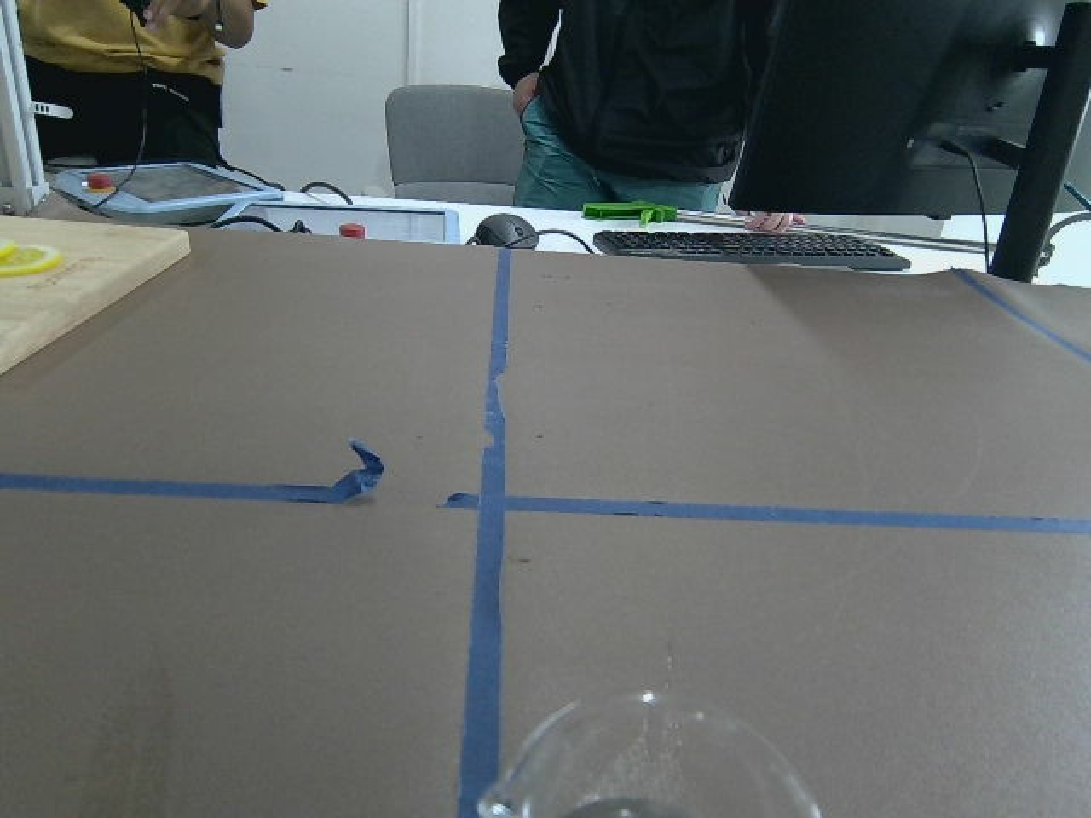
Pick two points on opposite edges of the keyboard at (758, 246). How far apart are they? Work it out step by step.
True size ~ 44.7 cm
Opposite edges: (594, 239), (893, 253)
Apparent size = sqrt((893 - 594)**2 + (253 - 239)**2) = 299 px
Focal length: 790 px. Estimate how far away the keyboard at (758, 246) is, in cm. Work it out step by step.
Depth = focal length * true size / apparent size = 790 * 44.7 / 299 = 118.1 cm
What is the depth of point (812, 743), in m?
0.215
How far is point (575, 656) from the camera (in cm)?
23.7
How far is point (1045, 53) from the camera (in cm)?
72.7
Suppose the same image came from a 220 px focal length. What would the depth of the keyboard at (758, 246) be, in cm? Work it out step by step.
Depth = focal length * true size / apparent size = 220 * 44.7 / 299 = 32.9 cm
